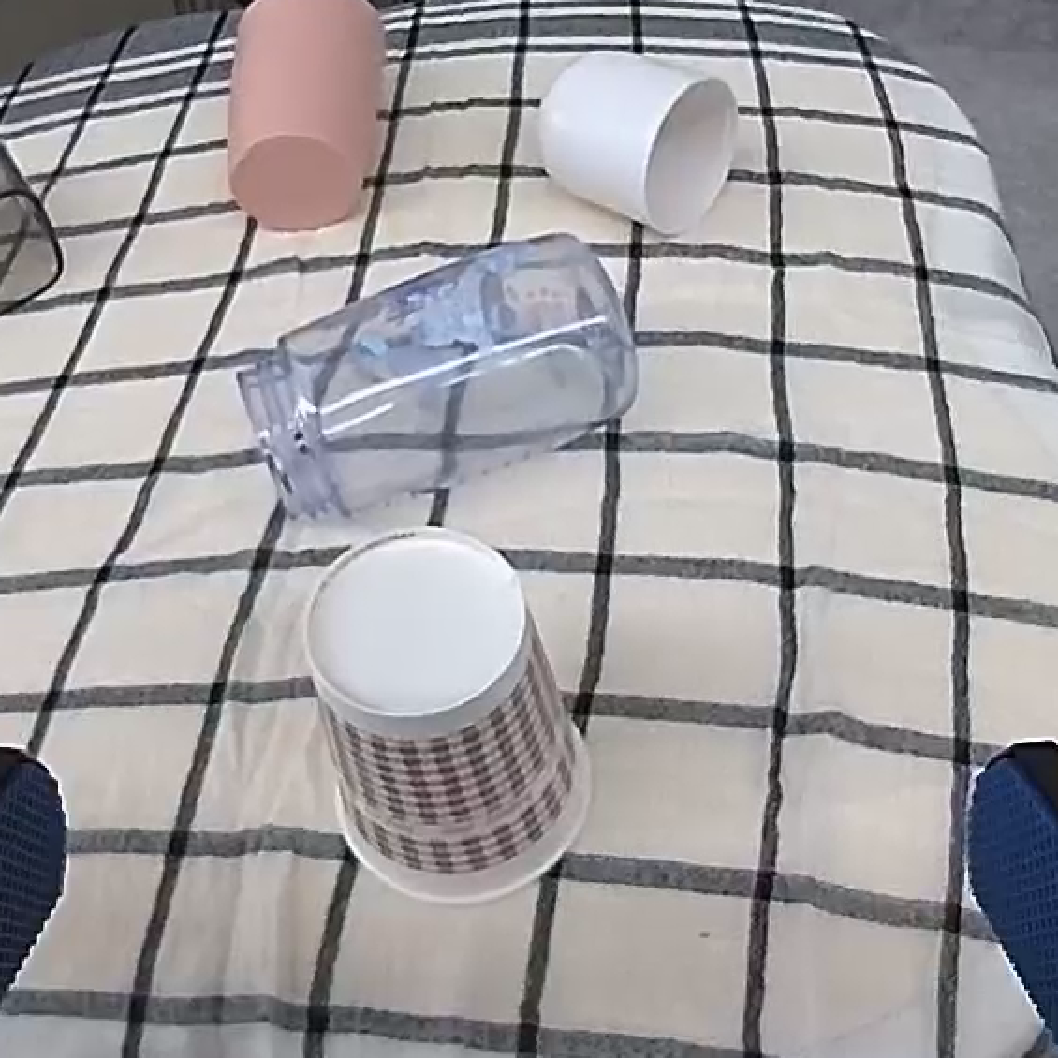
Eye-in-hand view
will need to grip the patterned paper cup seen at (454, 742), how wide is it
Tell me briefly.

Maybe 58 millimeters.

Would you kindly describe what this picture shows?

Several cups and a clear bottle-like container are spread out on a checked cloth, with blue gripper fingers at the left and right edges.

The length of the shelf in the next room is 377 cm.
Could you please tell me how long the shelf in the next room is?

The shelf in the next room is 377 cm long.

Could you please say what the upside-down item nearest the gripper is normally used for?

It is normally used for holding drinks.

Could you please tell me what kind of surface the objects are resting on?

They are resting on a pale cloth with a dark checked pattern.

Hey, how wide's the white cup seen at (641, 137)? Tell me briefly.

Approximately 86 millimeters.

